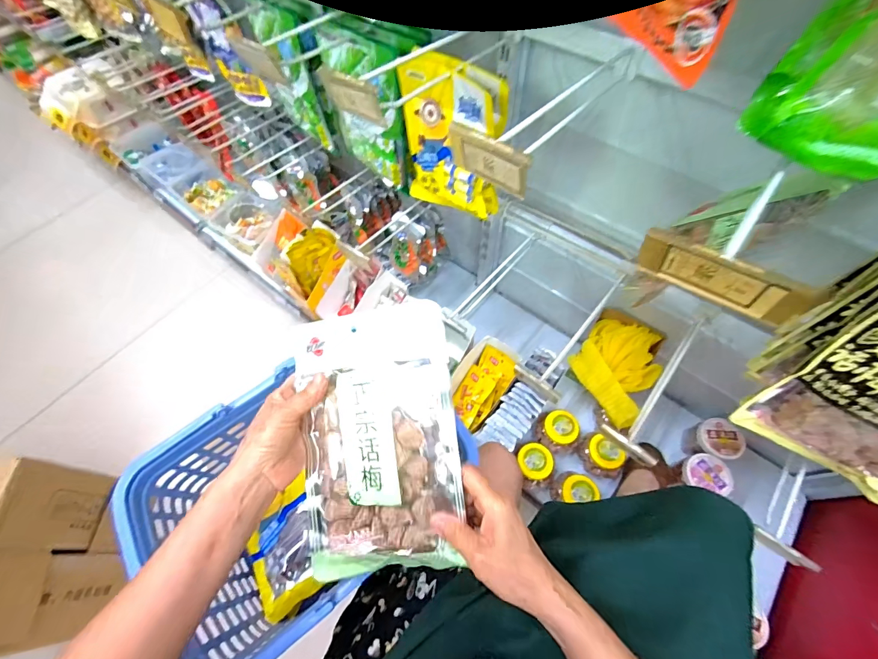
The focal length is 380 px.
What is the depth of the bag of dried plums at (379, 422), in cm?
37.5
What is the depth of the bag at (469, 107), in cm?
54.7
